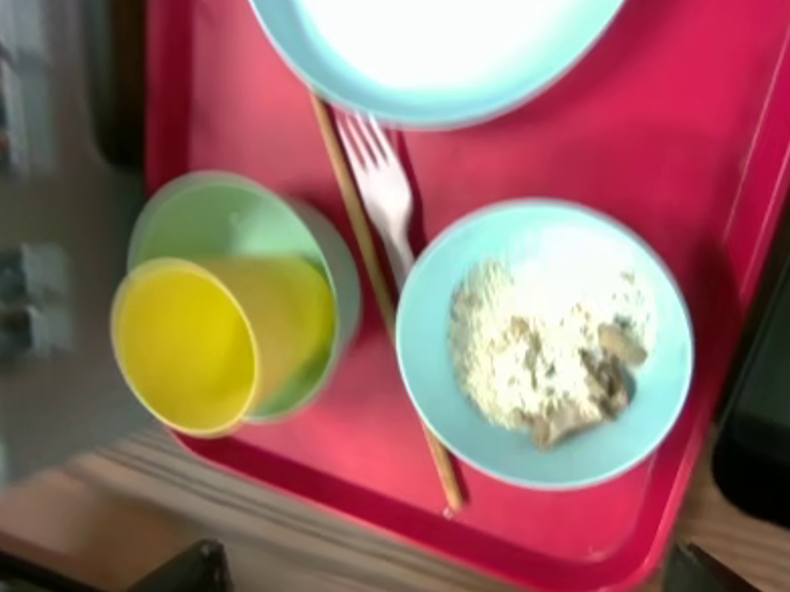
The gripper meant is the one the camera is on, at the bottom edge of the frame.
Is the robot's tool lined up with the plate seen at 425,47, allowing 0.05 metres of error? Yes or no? no
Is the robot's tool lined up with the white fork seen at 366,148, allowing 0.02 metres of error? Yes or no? no
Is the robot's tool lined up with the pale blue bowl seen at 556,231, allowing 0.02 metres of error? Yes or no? no
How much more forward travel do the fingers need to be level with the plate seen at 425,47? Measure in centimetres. 23.9
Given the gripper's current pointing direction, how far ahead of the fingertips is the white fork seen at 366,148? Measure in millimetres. 242
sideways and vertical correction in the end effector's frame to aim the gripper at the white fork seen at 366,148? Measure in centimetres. 3.8 to the left and 2.2 up
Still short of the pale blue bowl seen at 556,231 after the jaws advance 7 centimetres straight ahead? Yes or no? yes
